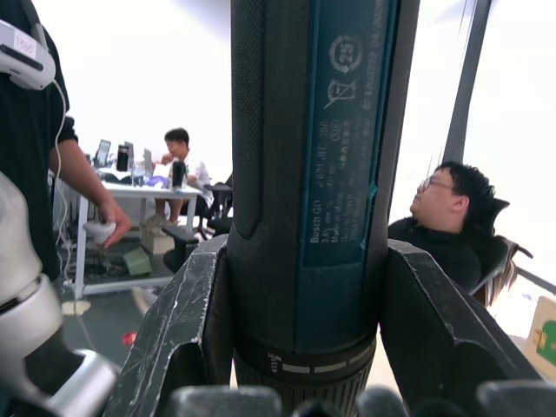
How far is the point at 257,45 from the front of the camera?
0.195ft

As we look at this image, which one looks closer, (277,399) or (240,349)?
(277,399)

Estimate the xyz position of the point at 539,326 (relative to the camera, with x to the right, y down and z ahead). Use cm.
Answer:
(47.1, 21.7, 61.2)

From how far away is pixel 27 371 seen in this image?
28.5 cm

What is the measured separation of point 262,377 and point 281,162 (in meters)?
0.053

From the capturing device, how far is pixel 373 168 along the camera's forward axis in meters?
0.064

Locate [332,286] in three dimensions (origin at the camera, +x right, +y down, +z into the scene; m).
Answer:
(0.011, 0.017, 0.071)

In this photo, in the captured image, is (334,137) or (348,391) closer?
(334,137)

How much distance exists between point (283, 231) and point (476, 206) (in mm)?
1174

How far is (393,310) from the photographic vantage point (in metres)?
0.077

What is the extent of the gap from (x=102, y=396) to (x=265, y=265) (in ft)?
1.106

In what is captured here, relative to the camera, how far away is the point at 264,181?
6.5 cm

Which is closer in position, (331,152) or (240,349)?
(331,152)

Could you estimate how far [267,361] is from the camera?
8.0cm

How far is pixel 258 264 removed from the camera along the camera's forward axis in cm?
7.1

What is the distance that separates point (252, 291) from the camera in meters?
0.074

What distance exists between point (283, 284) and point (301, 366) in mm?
22

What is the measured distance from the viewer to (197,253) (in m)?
0.081

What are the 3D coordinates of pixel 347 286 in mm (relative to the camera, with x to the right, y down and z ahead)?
(14, 17, 72)

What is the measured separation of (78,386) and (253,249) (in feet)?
1.099

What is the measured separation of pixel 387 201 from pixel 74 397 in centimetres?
35.2
